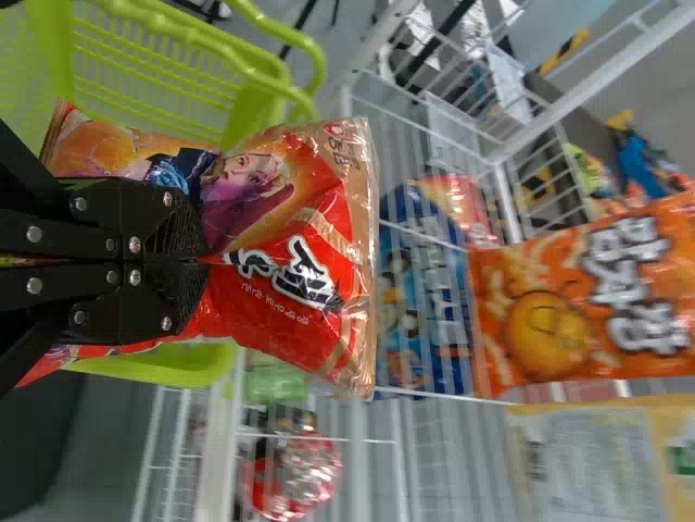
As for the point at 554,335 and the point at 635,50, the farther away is the point at 635,50.
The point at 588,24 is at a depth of 201.0 cm.
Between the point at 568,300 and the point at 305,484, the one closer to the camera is the point at 568,300.
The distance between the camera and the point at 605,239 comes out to 37.6 cm.
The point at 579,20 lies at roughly 207.2 cm from the camera.
